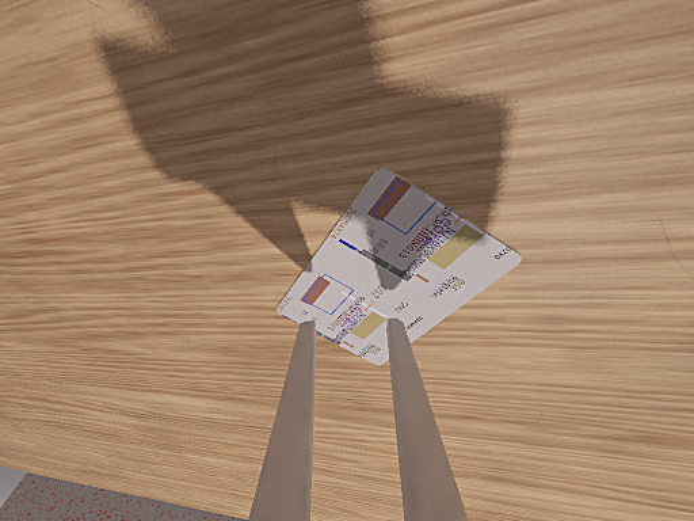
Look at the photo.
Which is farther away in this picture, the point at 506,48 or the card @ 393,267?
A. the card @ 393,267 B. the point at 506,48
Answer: A.
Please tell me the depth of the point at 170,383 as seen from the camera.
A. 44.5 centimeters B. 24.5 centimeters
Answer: B.
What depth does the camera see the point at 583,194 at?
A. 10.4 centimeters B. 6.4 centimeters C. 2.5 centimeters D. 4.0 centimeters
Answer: A.
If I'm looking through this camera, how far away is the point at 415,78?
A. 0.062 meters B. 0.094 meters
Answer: B.
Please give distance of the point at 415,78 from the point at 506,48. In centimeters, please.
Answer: 2.0 centimeters
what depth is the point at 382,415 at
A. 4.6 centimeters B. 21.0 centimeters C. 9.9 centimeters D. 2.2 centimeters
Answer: B.
